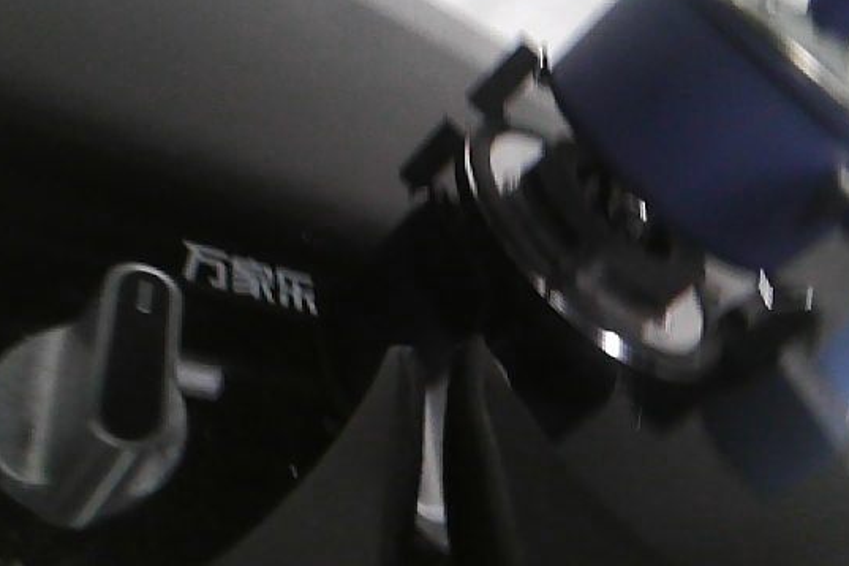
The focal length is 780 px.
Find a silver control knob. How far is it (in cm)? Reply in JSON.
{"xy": [90, 397], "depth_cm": 14.1}
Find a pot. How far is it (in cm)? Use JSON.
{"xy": [693, 117], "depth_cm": 33.7}
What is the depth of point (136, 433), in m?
0.14
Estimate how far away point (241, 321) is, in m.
0.23
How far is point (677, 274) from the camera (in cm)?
39.3
